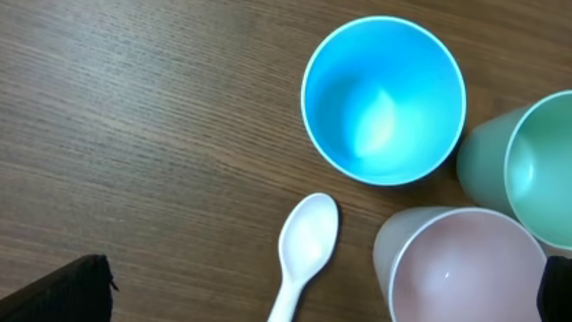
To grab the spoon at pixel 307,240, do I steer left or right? Left
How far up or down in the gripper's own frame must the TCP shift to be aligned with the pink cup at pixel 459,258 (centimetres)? Down 11.1 centimetres
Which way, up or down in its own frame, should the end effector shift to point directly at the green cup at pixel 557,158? Down
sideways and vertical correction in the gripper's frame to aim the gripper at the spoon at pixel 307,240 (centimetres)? Left 1.2 centimetres; down 11.1 centimetres
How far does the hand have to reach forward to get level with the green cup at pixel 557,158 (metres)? 0.165 metres
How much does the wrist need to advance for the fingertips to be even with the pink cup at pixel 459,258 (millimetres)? 123 millimetres
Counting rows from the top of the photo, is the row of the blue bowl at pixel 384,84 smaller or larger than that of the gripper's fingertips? Smaller
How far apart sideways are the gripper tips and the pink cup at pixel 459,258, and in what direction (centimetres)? Right 7.6 centimetres
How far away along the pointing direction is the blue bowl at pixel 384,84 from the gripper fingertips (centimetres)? 19.0 centimetres
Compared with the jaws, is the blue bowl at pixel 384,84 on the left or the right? Right
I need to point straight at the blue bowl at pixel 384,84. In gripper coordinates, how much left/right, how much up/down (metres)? Right 0.035 metres; down 0.031 metres
